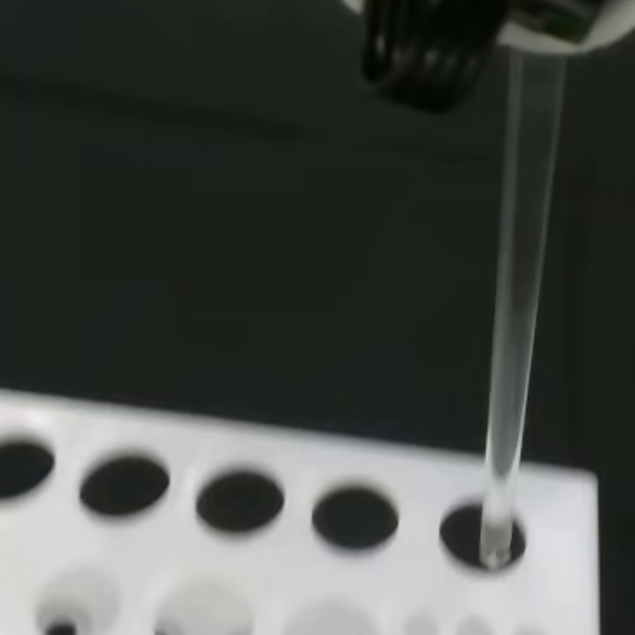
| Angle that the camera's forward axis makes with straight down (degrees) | 43° |
